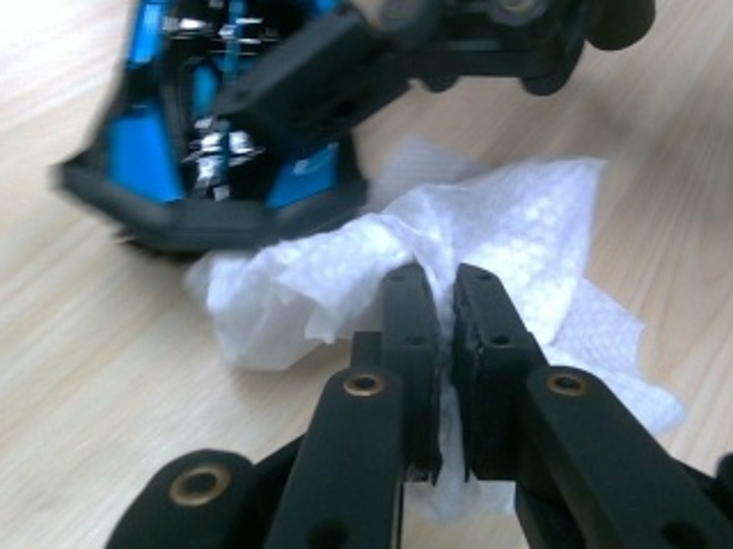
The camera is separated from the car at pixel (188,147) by 5 in.
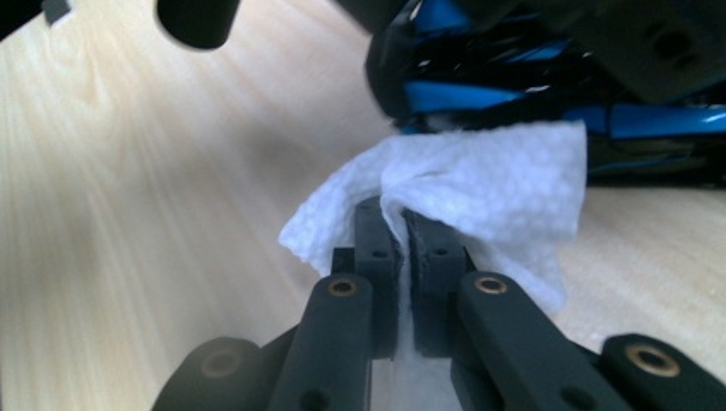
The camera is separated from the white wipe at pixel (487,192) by 3 in.
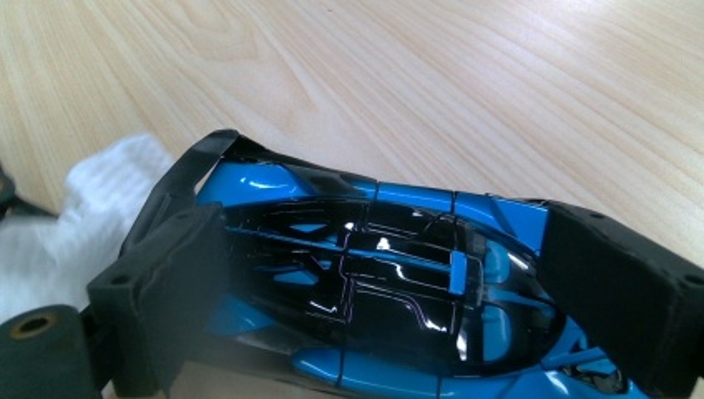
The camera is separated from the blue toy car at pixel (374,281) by 4 in.
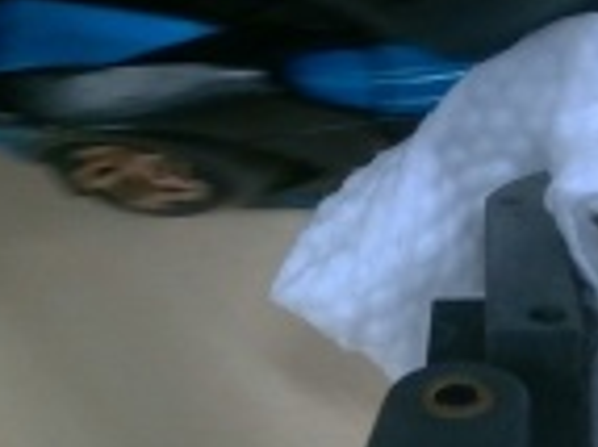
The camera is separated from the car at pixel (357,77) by 4 in.
